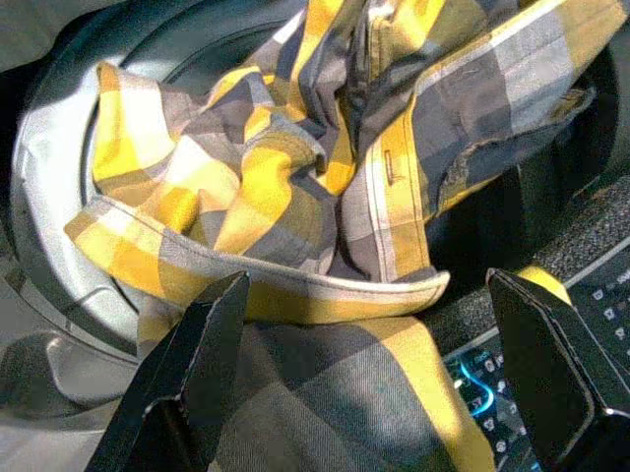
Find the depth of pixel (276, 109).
approx. 229 mm
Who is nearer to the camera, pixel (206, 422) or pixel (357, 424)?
pixel (206, 422)
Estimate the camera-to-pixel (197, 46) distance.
approx. 346 mm
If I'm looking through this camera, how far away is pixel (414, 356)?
approx. 127 mm
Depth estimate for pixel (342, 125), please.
approx. 223 mm
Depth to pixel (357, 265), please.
approx. 188 mm
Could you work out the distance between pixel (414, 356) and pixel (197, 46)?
approx. 327 mm
